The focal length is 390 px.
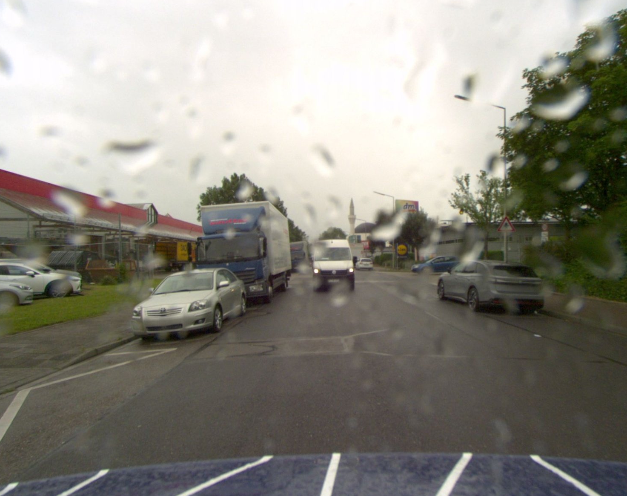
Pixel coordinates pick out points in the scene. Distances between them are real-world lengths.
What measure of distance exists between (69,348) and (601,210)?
785 inches

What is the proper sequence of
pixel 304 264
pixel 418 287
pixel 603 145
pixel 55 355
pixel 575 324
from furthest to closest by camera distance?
pixel 304 264, pixel 418 287, pixel 603 145, pixel 575 324, pixel 55 355

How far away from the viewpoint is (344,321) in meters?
10.2

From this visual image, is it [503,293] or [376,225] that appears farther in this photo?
[376,225]

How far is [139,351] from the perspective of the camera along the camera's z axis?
8.11 meters

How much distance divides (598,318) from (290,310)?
8676 millimetres

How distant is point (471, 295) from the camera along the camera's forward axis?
1126 centimetres

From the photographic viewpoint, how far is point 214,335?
8561mm

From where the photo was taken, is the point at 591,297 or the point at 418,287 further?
the point at 418,287

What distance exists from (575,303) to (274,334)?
10.1m

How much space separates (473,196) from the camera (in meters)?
35.3

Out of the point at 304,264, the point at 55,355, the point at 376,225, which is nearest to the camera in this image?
the point at 55,355

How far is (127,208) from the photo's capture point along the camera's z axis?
54140mm

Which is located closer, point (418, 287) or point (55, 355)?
point (55, 355)

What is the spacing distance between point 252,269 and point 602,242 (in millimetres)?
11070

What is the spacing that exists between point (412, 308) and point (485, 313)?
223 centimetres

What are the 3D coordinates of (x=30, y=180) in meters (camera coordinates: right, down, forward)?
(-24.92, -5.98, 36.44)

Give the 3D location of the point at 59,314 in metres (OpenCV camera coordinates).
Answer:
(-7.48, 1.98, 12.00)

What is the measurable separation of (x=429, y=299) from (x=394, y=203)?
3108cm

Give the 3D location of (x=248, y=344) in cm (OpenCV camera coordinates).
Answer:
(-129, 197, 795)

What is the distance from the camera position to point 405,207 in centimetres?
4709

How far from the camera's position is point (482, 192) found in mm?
32844

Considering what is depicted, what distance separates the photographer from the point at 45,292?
1585 centimetres
